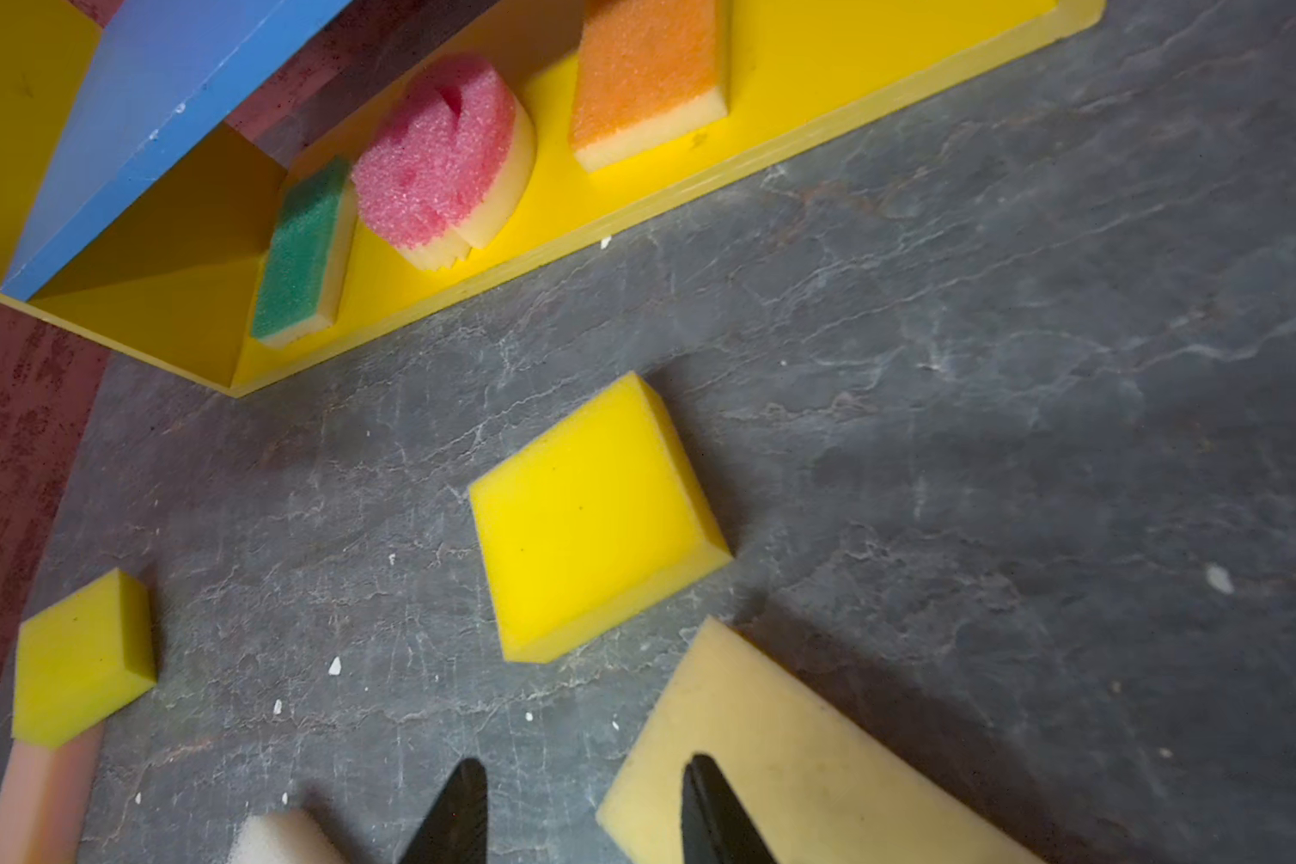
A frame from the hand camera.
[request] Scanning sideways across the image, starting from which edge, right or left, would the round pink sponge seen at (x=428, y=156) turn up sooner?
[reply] Left
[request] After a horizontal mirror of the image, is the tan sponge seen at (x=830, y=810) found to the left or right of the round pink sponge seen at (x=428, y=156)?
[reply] Left
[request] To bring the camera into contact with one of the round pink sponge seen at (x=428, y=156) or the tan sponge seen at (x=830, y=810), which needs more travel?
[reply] The round pink sponge
